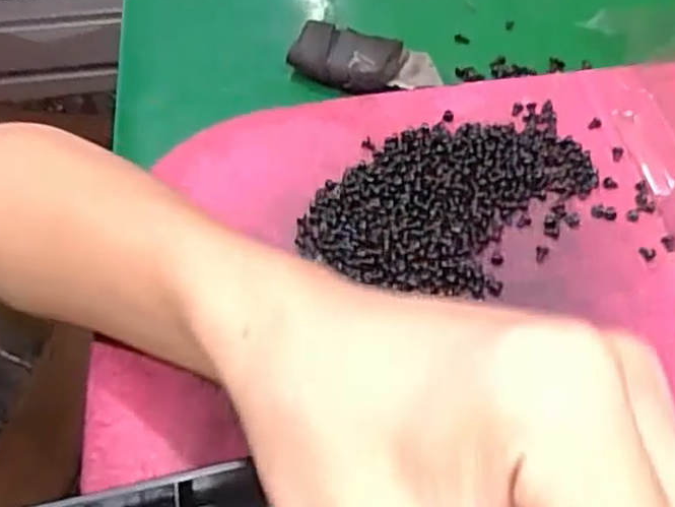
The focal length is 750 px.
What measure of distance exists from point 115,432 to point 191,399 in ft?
0.09

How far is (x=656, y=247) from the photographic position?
30.8cm

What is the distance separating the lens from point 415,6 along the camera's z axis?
39.2 cm

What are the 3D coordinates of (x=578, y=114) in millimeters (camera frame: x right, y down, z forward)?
(113, -66, 338)

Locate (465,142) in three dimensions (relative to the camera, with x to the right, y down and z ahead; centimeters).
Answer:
(5.7, -5.0, 32.5)

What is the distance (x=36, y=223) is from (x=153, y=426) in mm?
81

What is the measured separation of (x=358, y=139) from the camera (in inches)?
13.15

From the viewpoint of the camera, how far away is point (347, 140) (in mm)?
334

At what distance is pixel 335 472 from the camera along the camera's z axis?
151mm

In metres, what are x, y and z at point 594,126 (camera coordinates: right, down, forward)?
(0.120, -0.060, 0.337)

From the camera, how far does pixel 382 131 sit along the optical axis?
336mm

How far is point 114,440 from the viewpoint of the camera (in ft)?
0.90

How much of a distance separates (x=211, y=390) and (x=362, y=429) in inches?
5.50

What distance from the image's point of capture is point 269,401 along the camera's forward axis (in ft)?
0.55

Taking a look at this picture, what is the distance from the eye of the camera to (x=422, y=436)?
5.43 inches

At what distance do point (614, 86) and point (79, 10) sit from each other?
28.9 cm
